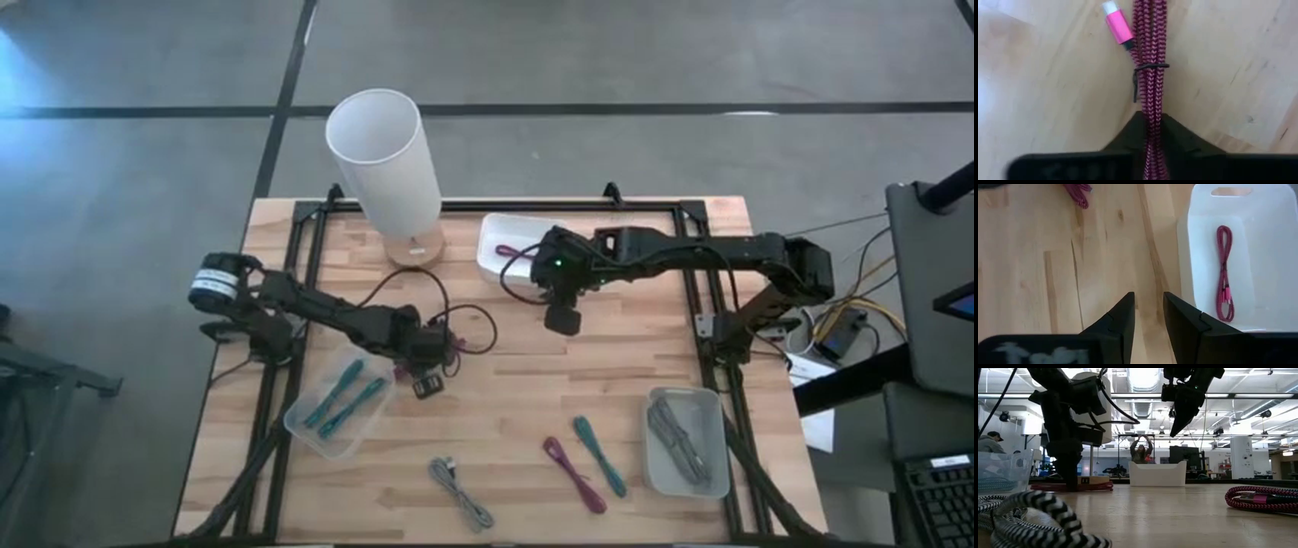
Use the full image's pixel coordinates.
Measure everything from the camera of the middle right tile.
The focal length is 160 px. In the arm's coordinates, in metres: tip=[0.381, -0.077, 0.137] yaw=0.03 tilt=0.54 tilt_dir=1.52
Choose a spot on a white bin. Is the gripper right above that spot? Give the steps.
White bin: at (1188, 239)
Spot straight below the gripper: (1139, 302)
Gap right in the picture ≈ 0.062 m
Gap up in the picture ≈ 0.082 m
Picture right, in the arm's axes = (cos(yaw), sin(yaw)) = (cos(0.03), sin(0.03)) = (1.000, 0.030)
Picture up, in the arm's axes = (-sin(yaw), cos(yaw)) = (-0.030, 1.000)
Move = gap right × picture right + gap up × picture up = 0.062 × (1.000, 0.030) + 0.082 × (-0.030, 1.000) = (0.060, 0.084) m
Target = tip + move = (0.381, -0.077) + (0.060, 0.084) = (0.441, 0.007) m
Length of the move = √(0.060² + 0.084²) = 0.103 m
Lined up (within 0.02 m)? 0.103 ≥ 0.02, so no
